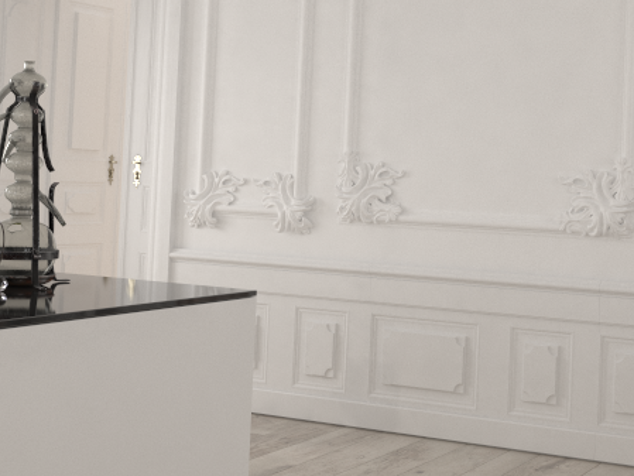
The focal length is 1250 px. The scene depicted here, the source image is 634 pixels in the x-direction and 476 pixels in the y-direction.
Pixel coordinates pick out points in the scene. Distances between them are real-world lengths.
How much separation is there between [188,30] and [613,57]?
2.36 meters

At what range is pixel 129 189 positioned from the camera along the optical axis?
7.64 metres

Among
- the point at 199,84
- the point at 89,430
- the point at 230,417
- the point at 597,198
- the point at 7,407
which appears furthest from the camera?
the point at 199,84

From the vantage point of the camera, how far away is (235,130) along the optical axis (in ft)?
21.6

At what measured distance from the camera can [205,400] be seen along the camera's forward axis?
3614 mm

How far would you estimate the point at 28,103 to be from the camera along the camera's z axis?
3.69 m

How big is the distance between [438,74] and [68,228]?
3.12 metres

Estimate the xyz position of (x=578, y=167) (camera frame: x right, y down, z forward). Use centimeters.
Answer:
(120, -32, 567)

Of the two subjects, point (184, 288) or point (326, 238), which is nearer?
point (184, 288)

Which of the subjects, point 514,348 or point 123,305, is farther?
point 514,348

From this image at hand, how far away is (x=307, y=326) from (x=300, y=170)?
2.60 ft

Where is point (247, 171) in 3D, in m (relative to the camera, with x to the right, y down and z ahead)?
(-0.36, -0.35, 6.55)

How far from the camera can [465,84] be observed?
5932 millimetres

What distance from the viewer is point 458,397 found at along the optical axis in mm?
5993

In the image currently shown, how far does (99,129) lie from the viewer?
8254 millimetres

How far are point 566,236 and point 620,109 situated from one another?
0.63 metres

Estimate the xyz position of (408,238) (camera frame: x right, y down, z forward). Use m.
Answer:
(0.45, 0.00, 6.10)

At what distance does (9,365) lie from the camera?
2.92m

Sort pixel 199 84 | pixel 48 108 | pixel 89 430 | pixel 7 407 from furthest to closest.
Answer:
1. pixel 48 108
2. pixel 199 84
3. pixel 89 430
4. pixel 7 407

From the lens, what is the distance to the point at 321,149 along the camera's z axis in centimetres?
633

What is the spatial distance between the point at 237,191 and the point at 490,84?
1.51 meters

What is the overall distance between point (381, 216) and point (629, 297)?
1282mm

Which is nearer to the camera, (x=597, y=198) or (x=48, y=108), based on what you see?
(x=597, y=198)
